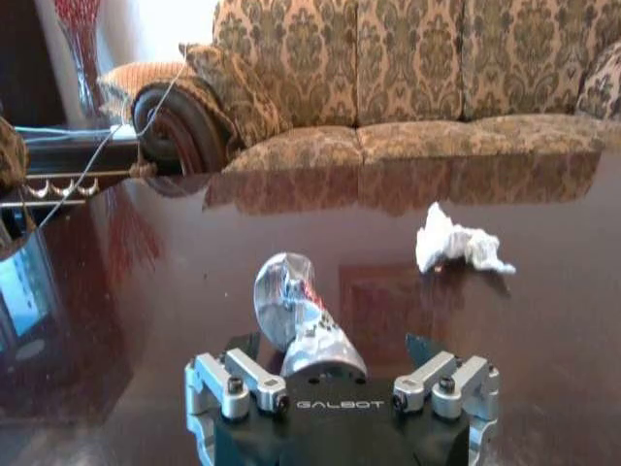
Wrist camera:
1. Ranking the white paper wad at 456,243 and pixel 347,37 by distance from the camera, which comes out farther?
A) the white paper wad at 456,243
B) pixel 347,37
B) pixel 347,37
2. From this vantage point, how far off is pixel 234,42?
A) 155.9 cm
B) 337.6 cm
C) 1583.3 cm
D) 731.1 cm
A) 155.9 cm
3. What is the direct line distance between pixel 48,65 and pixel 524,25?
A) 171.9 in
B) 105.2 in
B) 105.2 in
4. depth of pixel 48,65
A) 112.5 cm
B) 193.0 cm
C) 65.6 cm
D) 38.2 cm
B) 193.0 cm
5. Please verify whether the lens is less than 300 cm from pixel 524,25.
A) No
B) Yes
B) Yes
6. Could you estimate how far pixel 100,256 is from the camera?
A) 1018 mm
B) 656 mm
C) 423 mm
C) 423 mm
